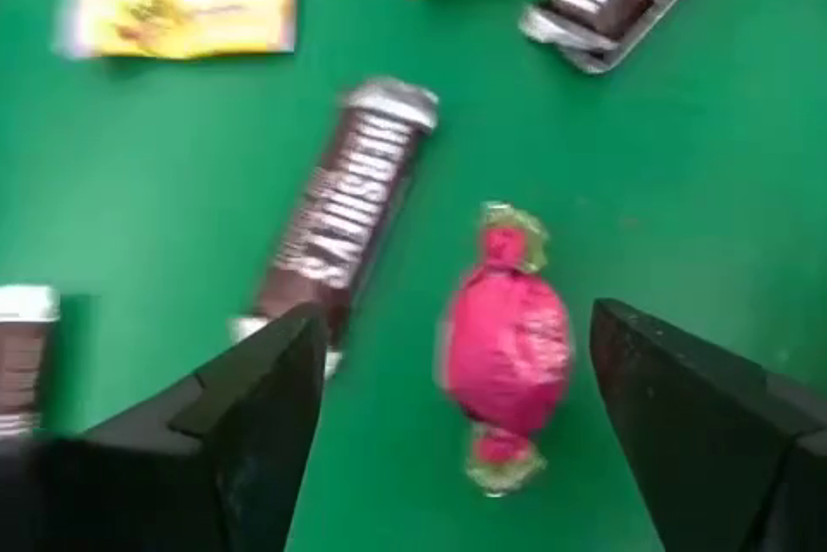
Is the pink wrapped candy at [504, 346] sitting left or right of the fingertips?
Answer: Right
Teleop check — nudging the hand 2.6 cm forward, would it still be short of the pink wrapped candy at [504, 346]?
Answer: No
